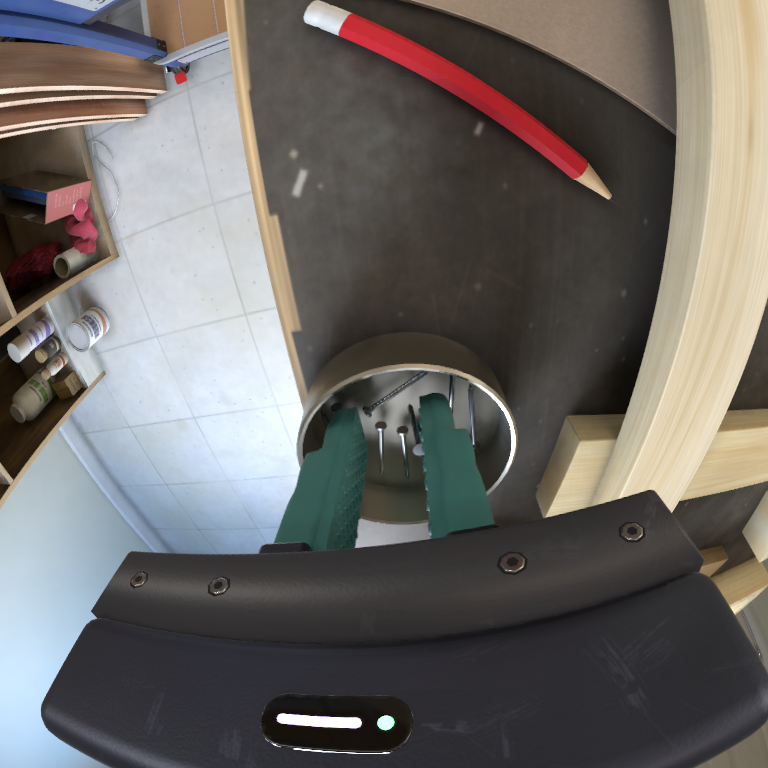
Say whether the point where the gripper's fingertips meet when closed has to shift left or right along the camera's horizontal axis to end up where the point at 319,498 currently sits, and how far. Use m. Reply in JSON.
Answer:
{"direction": "left", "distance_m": 0.020}

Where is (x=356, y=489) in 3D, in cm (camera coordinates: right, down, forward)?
(-0.9, 3.4, 12.2)

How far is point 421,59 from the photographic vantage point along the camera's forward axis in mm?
83

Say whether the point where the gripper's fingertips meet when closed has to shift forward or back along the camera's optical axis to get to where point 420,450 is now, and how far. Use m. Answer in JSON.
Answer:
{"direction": "back", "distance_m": 0.026}

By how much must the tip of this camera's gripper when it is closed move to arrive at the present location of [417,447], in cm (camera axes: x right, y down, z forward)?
(0.7, 0.5, -2.6)

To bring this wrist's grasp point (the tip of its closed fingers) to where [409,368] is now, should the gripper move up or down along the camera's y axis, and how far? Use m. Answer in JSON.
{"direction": "up", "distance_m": 0.020}

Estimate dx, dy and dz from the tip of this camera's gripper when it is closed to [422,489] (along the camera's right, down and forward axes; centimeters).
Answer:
(1.5, 3.5, 2.9)

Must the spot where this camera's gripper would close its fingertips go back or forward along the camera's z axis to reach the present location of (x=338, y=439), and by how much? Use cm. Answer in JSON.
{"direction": "back", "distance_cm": 2.4}

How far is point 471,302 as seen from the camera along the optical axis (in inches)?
5.31

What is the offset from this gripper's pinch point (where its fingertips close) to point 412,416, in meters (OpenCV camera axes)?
(0.007, -0.003, -0.008)

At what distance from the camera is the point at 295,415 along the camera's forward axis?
1.373 metres

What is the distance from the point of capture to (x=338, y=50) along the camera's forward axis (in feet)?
0.284

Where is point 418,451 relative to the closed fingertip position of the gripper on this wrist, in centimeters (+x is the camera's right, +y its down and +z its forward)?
(0.8, 0.7, -2.5)

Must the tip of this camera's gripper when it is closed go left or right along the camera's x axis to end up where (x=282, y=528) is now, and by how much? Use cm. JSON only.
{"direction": "left", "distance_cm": 2.9}

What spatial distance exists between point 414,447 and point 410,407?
2.7 cm

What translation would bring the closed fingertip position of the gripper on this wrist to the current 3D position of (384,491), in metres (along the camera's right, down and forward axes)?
(-0.003, 0.036, 0.029)

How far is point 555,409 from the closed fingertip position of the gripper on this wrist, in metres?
0.074

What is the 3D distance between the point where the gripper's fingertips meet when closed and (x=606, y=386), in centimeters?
9.7
